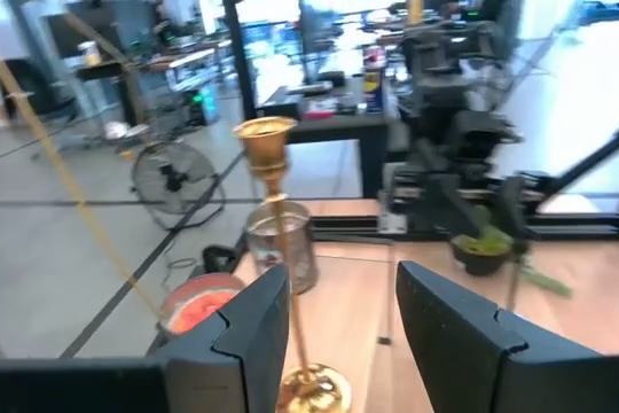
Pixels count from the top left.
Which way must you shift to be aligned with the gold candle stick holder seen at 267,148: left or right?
Left
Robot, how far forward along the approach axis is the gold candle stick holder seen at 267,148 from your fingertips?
108 millimeters
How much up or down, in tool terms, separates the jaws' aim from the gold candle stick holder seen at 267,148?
Up 18 millimeters
